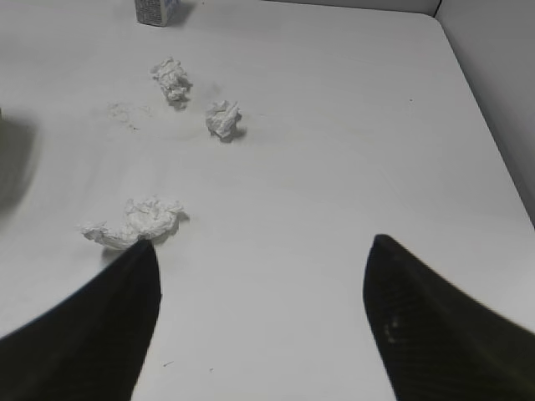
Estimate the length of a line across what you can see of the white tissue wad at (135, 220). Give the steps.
Actual size ≈ 8.1 cm
Endpoints: (86, 237), (180, 206)
Apparent size = √((180 - 86)² + (237 - 206)²) = 99 px
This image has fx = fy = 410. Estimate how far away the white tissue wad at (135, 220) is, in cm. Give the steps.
Depth = focal length · actual size / apparent size = 410 · 8.1 / 99 = 33.5 cm
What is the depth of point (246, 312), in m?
0.320
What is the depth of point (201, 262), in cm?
34.4
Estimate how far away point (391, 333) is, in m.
0.103
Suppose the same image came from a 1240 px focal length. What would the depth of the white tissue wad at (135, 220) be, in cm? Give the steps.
Depth = focal length · actual size / apparent size = 1240 · 8.1 / 99 = 101.5 cm
